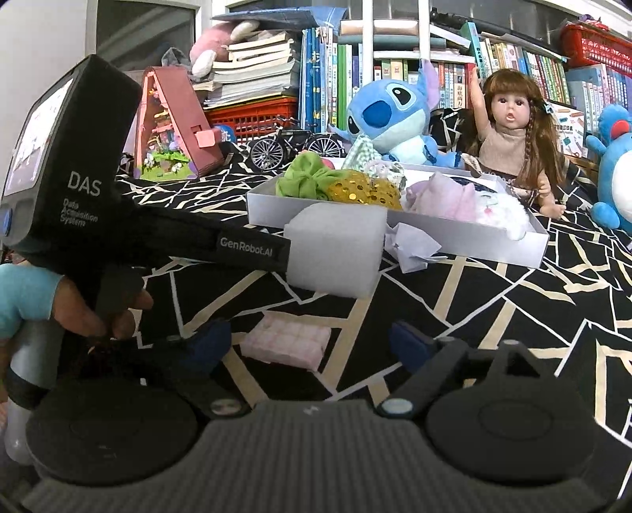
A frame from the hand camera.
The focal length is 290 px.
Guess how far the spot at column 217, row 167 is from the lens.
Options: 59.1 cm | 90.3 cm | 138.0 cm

59.1 cm

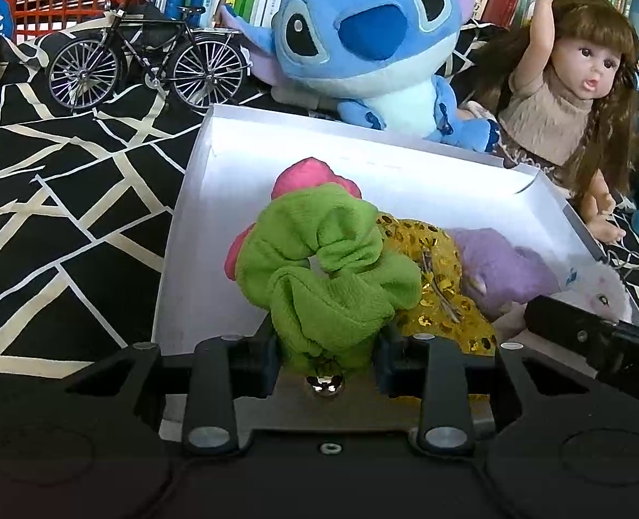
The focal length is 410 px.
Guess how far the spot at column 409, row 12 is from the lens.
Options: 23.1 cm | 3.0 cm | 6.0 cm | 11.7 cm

23.1 cm

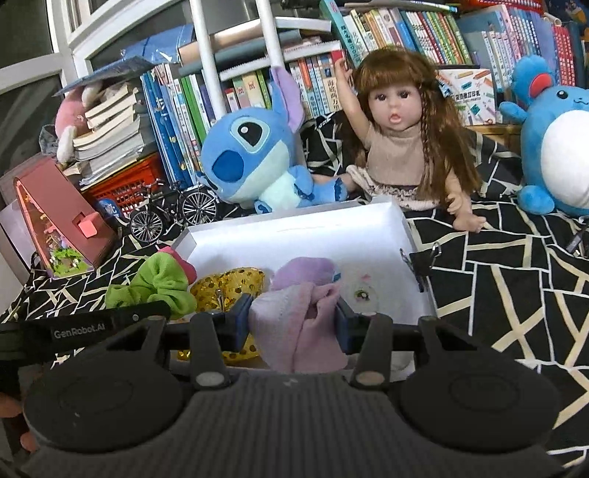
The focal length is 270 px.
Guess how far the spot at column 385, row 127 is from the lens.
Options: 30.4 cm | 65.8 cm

30.4 cm

